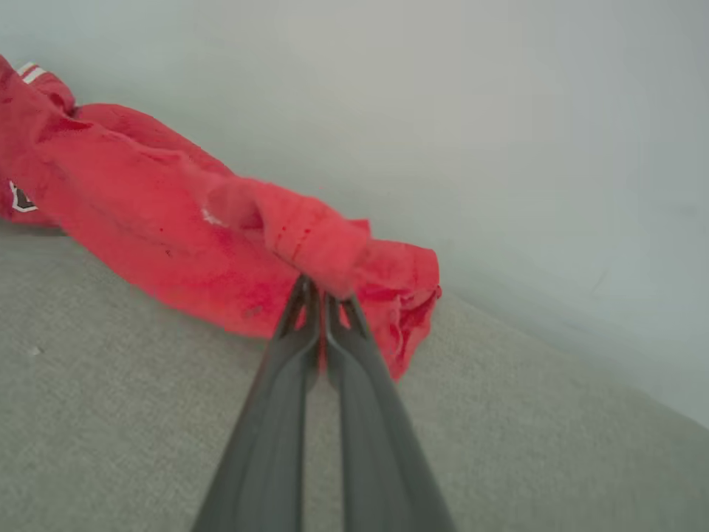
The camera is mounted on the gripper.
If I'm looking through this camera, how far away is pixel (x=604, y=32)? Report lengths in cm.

25.9cm

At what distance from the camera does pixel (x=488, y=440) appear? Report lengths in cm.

23.3cm

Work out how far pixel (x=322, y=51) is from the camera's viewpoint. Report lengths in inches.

13.1in

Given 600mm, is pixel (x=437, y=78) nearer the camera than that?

yep

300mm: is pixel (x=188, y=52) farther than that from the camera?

yep

